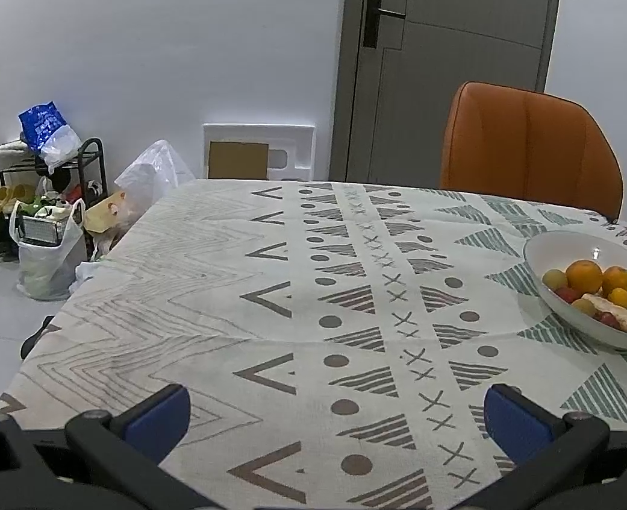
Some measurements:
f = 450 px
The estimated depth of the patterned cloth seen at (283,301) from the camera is 0.374 m.
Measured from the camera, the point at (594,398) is 0.285 m away.
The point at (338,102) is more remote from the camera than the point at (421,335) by 1.376 m.
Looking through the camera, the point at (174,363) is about 0.304 m away.
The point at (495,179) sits 0.865 m from the camera.
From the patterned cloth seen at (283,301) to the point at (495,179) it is 0.664 m.
